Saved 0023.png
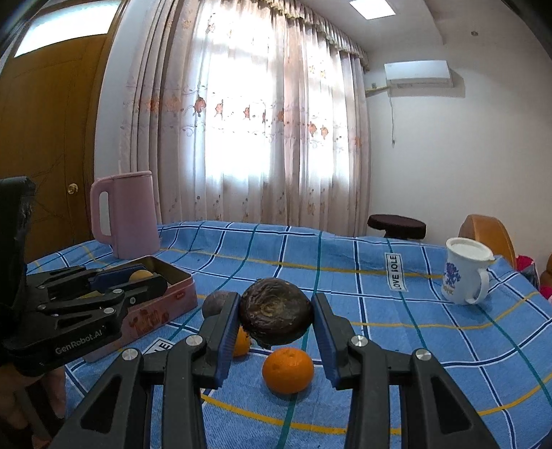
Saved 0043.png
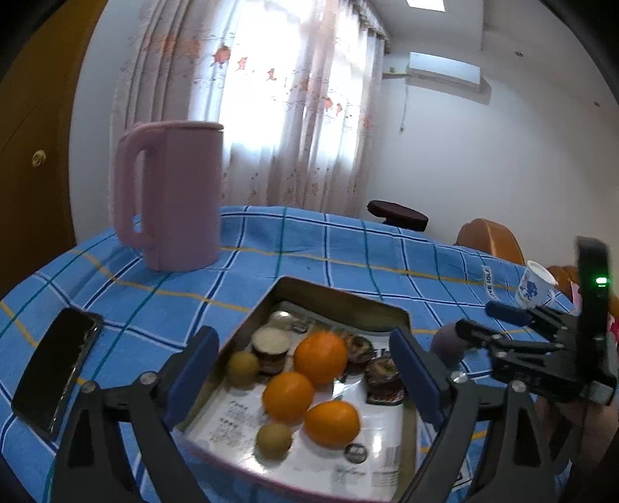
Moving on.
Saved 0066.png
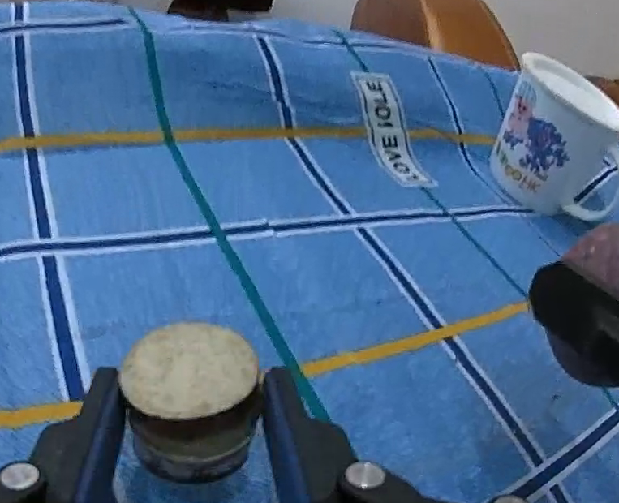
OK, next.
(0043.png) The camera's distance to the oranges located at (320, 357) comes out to 17.6 cm.
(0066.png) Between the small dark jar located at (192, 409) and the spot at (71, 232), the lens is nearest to the small dark jar located at (192, 409).
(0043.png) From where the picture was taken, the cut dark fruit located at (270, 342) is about 18.8 cm away.
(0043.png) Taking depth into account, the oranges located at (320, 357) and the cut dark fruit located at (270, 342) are 4.4 cm apart.
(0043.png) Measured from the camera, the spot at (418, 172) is 220.0 cm away.
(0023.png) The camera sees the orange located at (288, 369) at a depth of 15.5 cm.
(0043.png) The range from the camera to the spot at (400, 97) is 197.9 cm.
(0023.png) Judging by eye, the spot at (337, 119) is 194.7 cm from the camera.
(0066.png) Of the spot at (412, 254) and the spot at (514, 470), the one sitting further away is the spot at (412, 254).
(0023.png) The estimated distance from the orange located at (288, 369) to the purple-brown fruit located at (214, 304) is 12.0 cm.
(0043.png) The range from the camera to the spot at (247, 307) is 26.8 cm.
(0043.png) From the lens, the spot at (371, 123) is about 206.2 cm away.
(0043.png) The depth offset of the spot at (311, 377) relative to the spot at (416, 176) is -205.0 cm.
